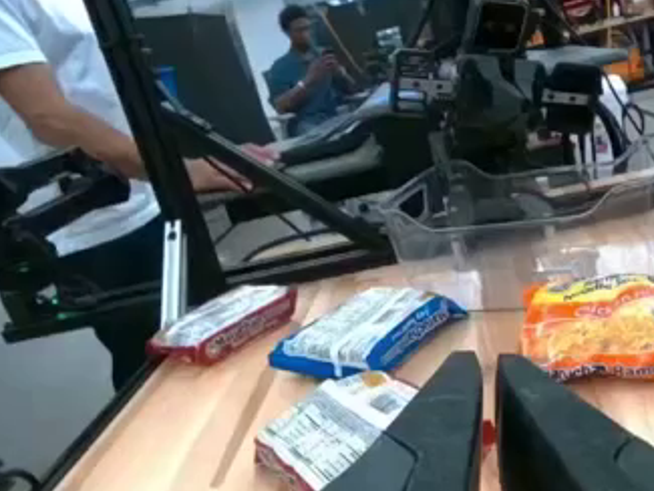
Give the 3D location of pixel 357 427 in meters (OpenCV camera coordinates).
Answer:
(0.020, 0.111, 0.397)

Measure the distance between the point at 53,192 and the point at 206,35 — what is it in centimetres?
357.0

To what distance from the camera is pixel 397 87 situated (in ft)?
1.867

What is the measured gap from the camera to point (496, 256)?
0.539 m

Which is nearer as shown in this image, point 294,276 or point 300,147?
point 294,276

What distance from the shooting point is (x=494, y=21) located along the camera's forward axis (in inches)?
22.12

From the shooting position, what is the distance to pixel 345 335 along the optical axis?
538mm

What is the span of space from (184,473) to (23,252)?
494 mm

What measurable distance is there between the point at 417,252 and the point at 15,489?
35.2cm

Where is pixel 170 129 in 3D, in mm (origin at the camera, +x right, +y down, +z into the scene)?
(-169, -127, 763)

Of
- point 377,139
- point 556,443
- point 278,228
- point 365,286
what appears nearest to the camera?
point 556,443

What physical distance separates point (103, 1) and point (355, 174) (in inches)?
19.22

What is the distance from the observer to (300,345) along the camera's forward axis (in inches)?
21.65

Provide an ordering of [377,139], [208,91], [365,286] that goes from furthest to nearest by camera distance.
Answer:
[208,91] > [377,139] > [365,286]

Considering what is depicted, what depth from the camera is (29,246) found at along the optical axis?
85.6 cm

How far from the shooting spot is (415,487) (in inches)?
2.43

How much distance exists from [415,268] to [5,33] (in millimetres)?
830

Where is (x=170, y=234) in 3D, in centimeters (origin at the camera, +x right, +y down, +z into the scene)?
(-17.4, -1.2, 78.3)

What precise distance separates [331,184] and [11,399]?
1778 millimetres

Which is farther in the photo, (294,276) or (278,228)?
(278,228)

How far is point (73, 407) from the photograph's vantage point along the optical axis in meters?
2.288

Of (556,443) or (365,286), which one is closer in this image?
(556,443)

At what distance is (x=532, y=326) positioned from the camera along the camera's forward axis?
0.471 m
